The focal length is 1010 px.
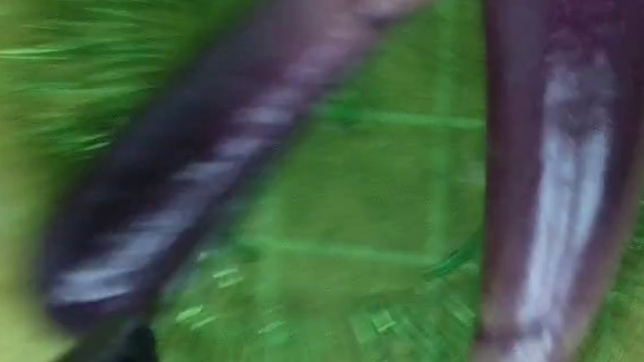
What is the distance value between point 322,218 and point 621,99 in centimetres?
9.9

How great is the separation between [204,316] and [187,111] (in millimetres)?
72

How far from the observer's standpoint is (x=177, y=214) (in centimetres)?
25.5

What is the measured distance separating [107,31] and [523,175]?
0.427 ft

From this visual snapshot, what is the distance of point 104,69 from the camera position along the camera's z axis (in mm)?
288

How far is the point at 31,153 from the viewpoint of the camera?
29.4 cm

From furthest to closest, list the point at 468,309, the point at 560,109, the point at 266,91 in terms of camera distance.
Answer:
the point at 468,309 → the point at 266,91 → the point at 560,109

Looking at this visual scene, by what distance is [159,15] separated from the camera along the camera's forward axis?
0.922 feet

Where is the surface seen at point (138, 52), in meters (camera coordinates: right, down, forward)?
(-0.051, -0.036, 0.285)

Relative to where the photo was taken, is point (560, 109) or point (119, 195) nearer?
point (560, 109)

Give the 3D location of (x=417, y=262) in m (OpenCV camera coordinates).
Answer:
(0.026, 0.022, 0.277)

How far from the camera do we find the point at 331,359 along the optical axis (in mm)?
288

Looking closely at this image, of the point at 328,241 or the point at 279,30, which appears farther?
the point at 328,241

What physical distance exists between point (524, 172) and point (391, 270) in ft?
0.242

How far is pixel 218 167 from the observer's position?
249mm

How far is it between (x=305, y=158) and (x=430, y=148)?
0.115 feet

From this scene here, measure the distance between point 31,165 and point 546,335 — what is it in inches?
6.13

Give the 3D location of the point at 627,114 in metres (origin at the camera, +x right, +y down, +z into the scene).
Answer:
(0.065, -0.014, 0.211)

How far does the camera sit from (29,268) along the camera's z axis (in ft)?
0.915

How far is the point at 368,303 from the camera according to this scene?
0.928ft

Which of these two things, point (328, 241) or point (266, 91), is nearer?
point (266, 91)

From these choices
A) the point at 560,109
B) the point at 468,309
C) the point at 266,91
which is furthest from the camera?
the point at 468,309

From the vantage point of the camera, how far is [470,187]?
0.270m
